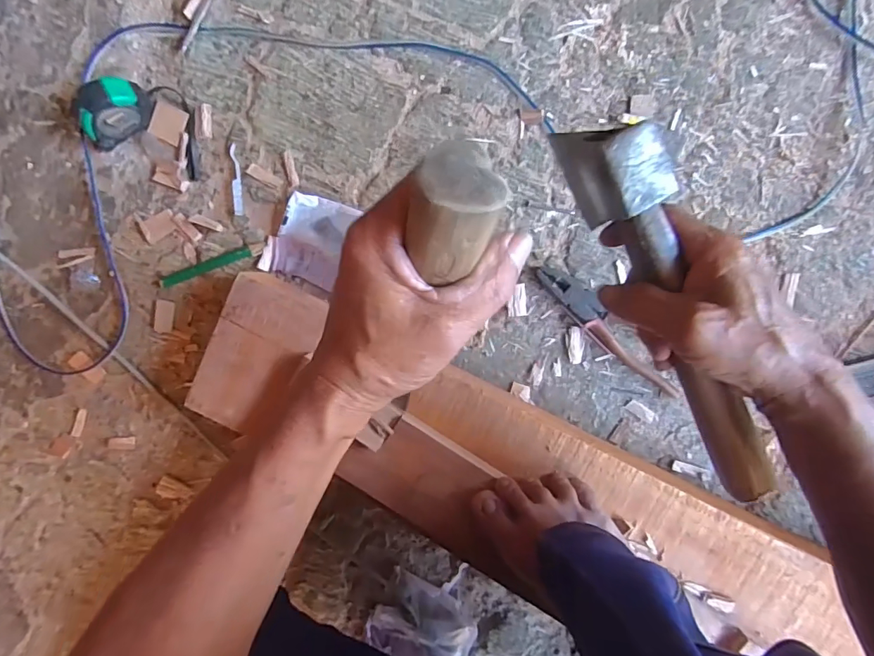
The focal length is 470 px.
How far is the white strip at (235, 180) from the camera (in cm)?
52.1
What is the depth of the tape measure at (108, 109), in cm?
50.0
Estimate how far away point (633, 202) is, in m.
0.284
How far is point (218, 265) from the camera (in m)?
0.523
